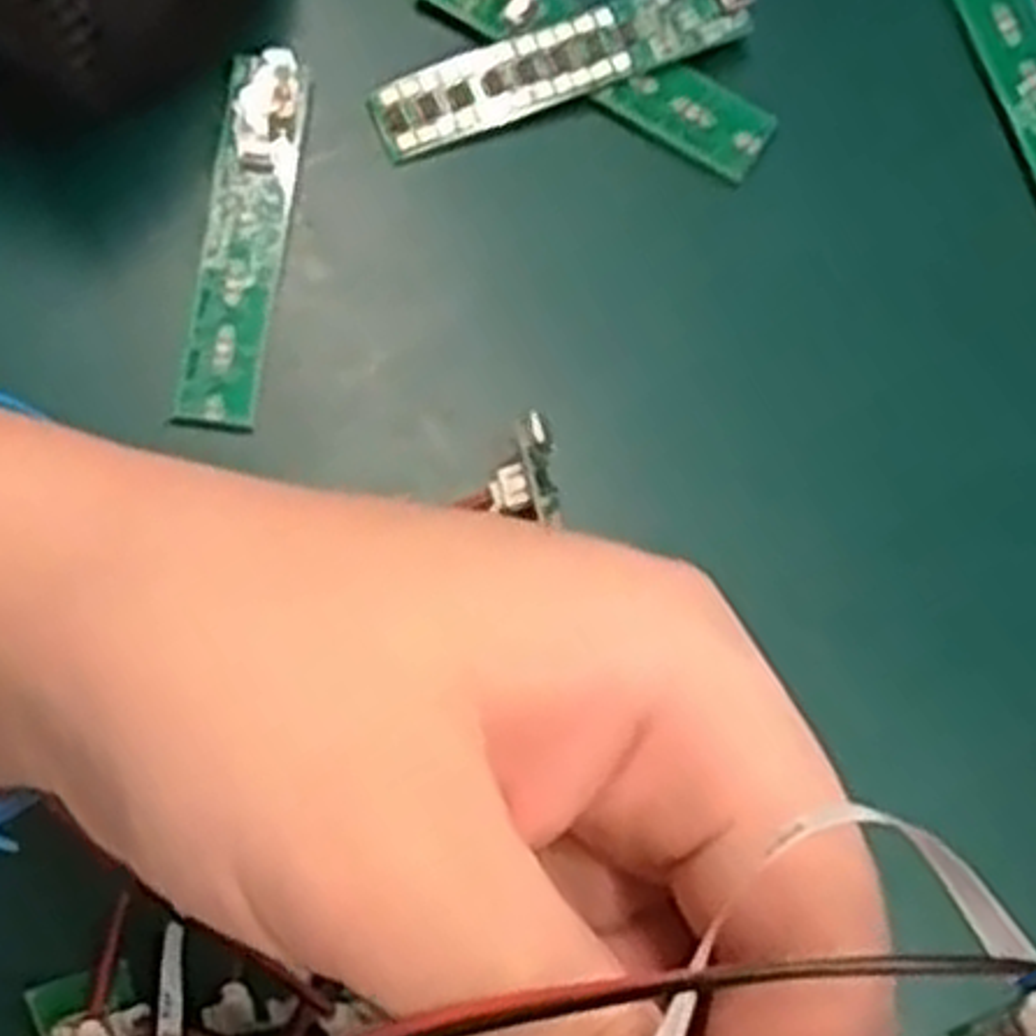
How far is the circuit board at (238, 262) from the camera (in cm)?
33.2
